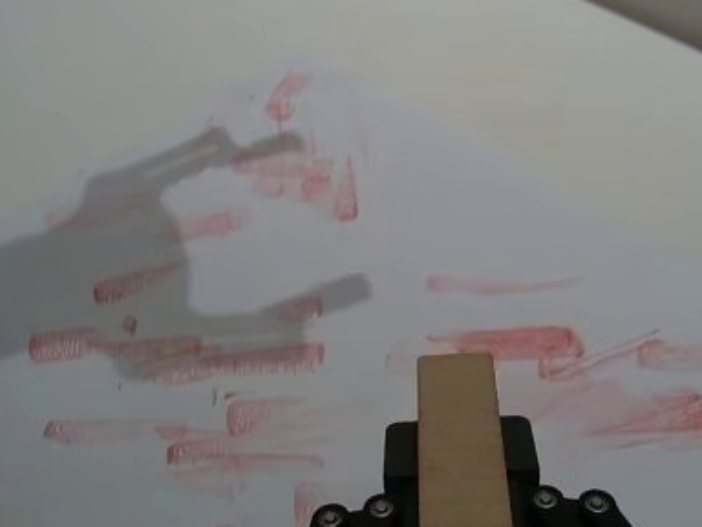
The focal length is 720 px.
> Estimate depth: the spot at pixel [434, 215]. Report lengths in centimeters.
27.6 cm
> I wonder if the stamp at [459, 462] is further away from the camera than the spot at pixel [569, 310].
no
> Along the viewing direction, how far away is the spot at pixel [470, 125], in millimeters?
307 mm
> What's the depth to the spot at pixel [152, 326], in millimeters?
254 mm
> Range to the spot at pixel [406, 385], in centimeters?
23.0 cm
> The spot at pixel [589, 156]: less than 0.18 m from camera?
no
